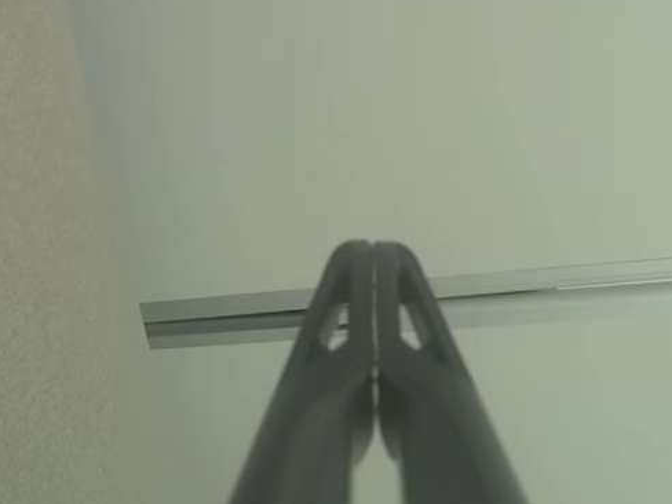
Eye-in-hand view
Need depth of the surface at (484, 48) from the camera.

697 millimeters

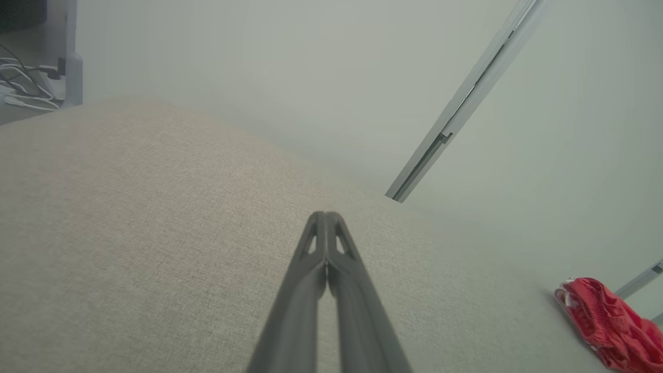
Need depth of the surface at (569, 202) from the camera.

817 millimeters

